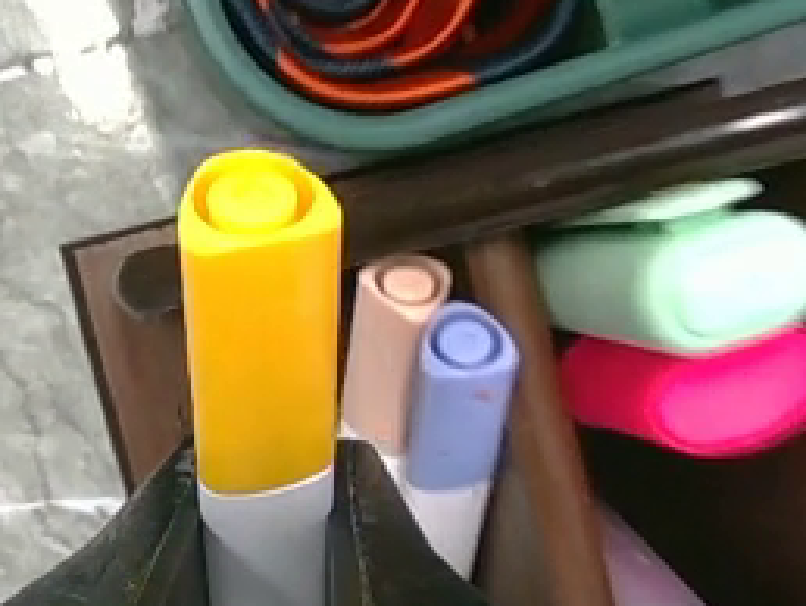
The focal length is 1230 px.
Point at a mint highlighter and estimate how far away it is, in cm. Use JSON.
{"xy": [673, 273], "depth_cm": 14.2}
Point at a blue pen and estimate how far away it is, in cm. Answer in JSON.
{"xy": [463, 385], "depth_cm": 15.9}
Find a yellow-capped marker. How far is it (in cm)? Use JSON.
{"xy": [263, 220], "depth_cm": 9.1}
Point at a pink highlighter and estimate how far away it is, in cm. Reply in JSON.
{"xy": [735, 401], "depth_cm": 15.2}
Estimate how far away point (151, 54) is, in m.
0.262
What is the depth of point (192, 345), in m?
0.101
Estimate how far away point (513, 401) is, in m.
0.167
